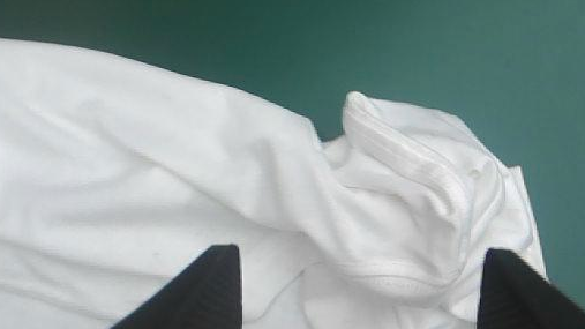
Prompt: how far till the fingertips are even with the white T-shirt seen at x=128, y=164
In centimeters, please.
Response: 19.3 cm.

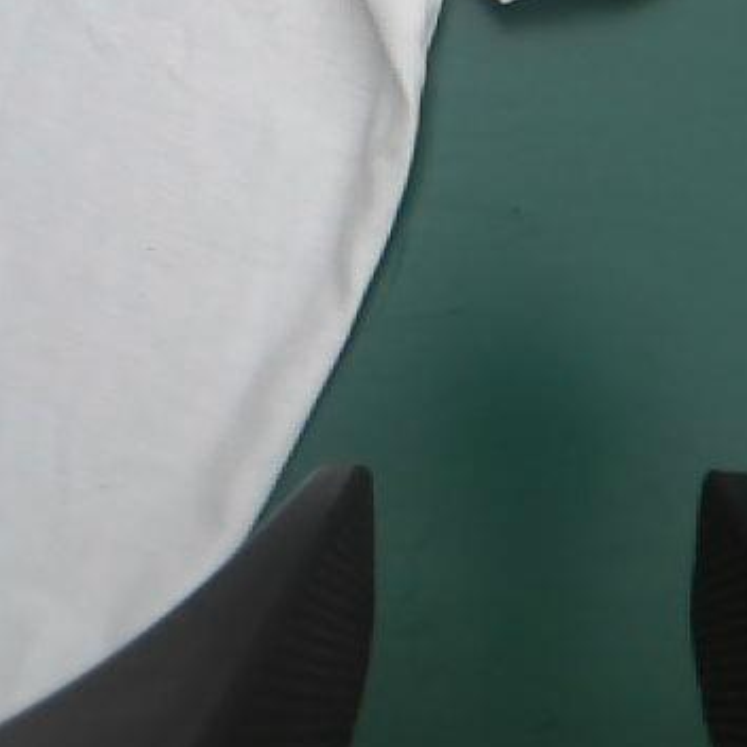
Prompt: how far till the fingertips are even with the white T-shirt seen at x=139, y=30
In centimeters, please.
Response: 22.2 cm.

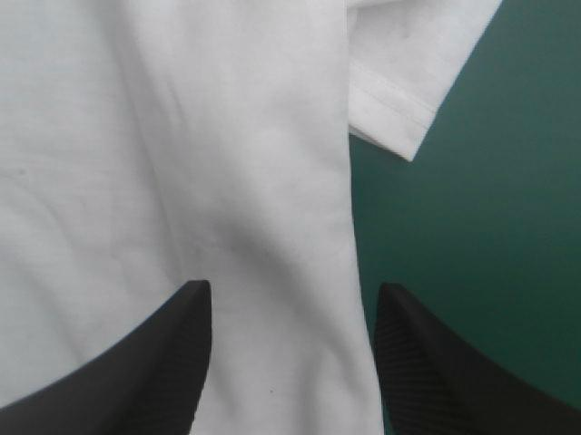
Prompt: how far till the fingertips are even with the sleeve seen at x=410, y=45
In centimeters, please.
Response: 6.7 cm.

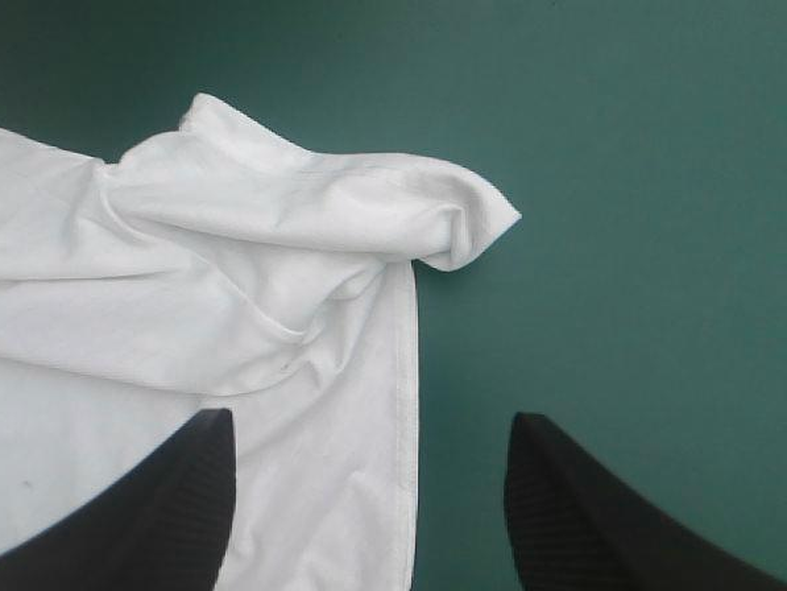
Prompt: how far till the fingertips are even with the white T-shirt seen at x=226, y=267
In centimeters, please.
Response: 19.5 cm.

